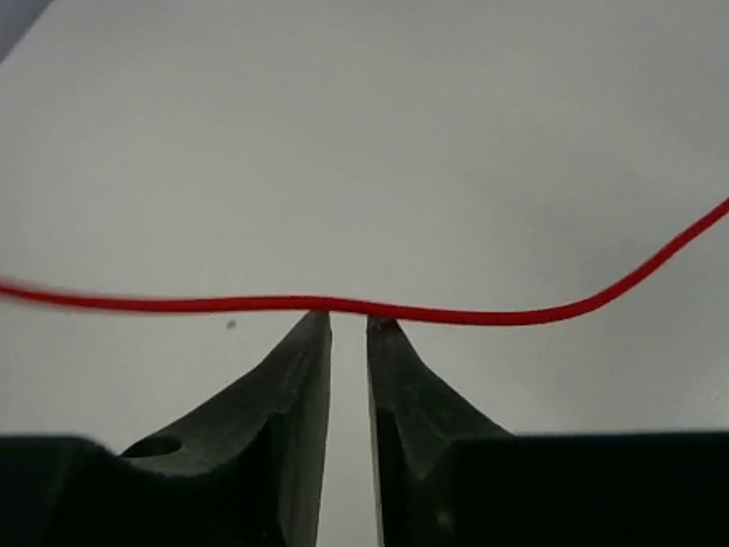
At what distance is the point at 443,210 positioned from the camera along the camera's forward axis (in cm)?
32.5

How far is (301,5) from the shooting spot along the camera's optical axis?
1.407 feet

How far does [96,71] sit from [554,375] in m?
0.42

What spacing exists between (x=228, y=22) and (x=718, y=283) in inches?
14.11

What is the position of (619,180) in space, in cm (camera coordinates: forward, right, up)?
(29.1, 11.5, 4.2)

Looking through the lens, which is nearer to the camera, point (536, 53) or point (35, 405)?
point (536, 53)

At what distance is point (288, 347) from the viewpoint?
118 millimetres

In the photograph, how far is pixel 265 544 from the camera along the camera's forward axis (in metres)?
0.07

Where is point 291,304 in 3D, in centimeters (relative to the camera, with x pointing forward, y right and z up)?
(34.2, -3.8, -1.6)

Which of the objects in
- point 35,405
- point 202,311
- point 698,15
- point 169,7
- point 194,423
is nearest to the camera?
point 194,423

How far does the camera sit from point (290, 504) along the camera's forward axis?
8.7 cm

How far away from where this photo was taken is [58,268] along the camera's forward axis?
0.43 metres

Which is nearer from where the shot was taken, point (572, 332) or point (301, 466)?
point (301, 466)

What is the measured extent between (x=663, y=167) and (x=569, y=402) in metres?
0.11

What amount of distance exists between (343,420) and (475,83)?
0.615 feet

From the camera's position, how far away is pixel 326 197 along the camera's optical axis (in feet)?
1.18

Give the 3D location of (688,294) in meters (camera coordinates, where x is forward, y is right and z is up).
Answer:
(0.262, 0.131, -0.009)

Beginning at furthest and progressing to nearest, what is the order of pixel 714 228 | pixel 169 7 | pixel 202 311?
pixel 169 7, pixel 202 311, pixel 714 228

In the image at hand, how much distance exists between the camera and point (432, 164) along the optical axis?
33.8cm

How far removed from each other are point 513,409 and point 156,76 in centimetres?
34.9

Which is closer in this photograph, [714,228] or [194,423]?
[194,423]

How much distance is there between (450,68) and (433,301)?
0.446ft

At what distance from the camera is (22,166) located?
49.8 cm
